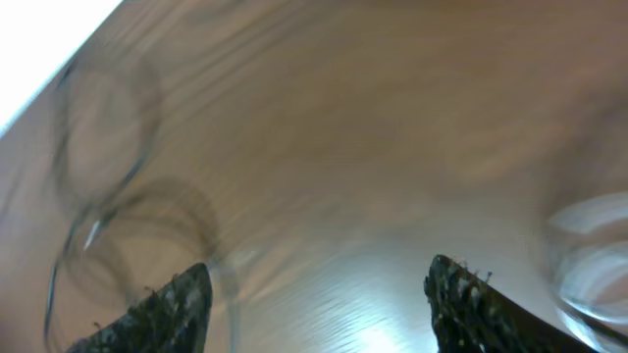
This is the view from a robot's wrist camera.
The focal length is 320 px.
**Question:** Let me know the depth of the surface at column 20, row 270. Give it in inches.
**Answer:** 17.2

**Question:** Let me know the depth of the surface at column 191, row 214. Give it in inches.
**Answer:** 13.6

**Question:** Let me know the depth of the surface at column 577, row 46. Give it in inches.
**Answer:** 9.1

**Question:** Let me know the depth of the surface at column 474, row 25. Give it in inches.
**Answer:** 9.8

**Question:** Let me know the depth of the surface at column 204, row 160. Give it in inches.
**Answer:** 13.1

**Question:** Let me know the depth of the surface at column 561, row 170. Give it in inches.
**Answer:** 9.5

